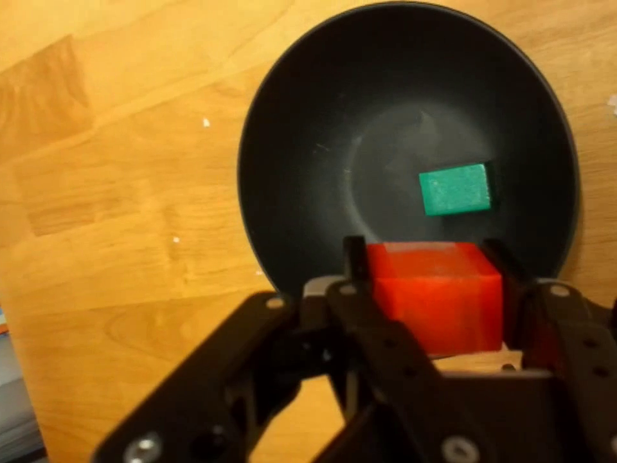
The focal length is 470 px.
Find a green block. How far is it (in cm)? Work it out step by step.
Location: (457, 190)
Endpoints: (422, 196), (489, 185)
Size in the image = √((489 − 422)² + (196 − 185)²) = 68 px
Real size ≈ 3.7 cm
Distance from the camera = focal length × real size / size in the image = 470 × 3.7 / 68 = 25.6 cm
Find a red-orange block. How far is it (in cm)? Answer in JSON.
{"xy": [444, 308], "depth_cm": 13.4}
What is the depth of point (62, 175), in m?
0.426
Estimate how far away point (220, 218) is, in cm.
35.6
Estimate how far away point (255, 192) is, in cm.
28.0
